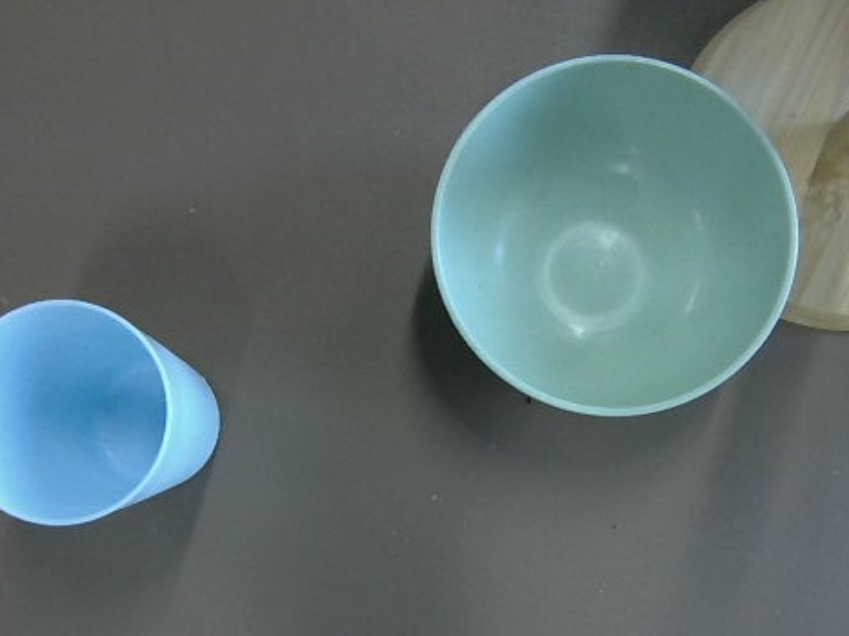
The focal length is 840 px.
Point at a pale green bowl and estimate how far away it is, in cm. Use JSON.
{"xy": [613, 233], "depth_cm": 35.9}
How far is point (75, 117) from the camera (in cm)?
37.3
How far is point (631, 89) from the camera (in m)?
0.32
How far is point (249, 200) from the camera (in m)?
0.37
